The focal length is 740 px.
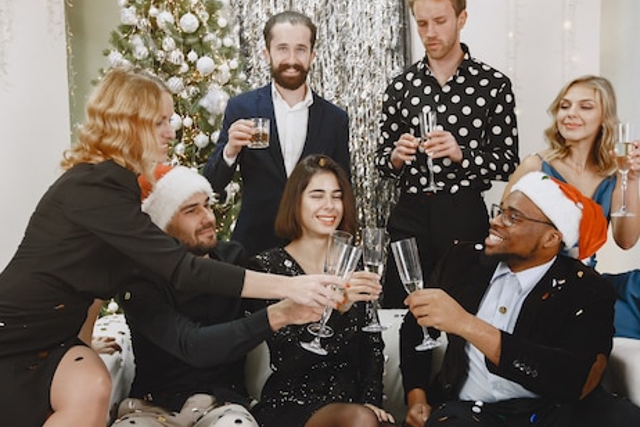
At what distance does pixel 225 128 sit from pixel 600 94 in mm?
1605

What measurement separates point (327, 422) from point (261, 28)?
3.08 m

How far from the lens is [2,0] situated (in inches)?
193

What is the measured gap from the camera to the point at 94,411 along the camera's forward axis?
1.81m

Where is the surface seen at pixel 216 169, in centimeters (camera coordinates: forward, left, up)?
(314, 44, 18)

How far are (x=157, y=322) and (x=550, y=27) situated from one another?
3.02 meters

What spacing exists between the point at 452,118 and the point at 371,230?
1.38m

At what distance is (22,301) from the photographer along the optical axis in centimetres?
187

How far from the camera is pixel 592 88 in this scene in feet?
9.59

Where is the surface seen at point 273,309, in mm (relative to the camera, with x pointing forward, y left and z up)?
(2094, 132, -274)

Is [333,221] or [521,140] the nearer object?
[333,221]

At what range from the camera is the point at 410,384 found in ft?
7.98

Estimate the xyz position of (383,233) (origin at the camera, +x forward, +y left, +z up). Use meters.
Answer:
(2.02, -0.17, -0.06)

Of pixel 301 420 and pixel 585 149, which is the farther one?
pixel 585 149

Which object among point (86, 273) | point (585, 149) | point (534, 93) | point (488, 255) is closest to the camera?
point (86, 273)

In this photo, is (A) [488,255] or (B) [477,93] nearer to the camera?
(A) [488,255]

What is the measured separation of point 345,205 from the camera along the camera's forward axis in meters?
2.61

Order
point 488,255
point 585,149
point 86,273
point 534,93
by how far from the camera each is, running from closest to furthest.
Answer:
point 86,273, point 488,255, point 585,149, point 534,93

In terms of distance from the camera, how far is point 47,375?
187 cm

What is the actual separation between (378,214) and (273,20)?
167cm

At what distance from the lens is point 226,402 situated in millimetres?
2254

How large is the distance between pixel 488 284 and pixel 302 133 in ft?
4.27

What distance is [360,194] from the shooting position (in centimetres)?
454
